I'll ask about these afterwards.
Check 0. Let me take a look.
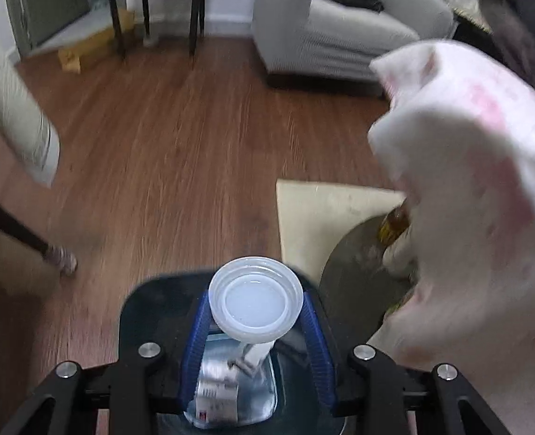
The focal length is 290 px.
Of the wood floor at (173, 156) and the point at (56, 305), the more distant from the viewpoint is the wood floor at (173, 156).
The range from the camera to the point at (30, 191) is 25 inches.
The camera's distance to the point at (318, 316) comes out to 4 inches.
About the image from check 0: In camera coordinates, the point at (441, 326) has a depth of 6 inches.
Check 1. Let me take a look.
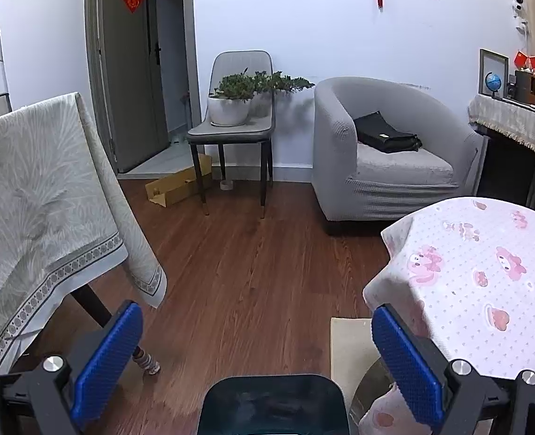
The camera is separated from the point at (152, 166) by 88 inches.
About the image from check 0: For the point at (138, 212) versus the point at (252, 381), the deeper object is the point at (138, 212).
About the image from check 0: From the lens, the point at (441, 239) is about 7 inches away.
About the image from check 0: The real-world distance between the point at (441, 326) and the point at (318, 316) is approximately 4 inches.
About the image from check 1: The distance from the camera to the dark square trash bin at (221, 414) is 17 inches.
